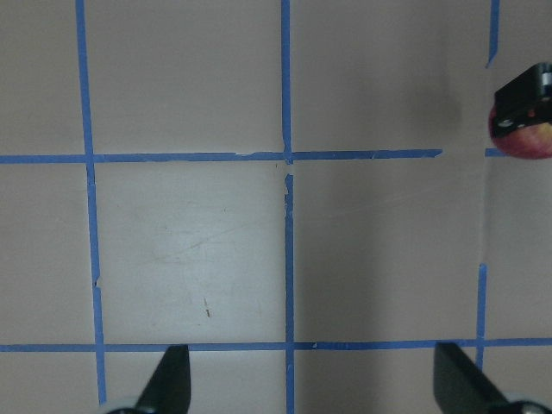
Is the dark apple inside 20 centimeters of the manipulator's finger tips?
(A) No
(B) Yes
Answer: (A) No
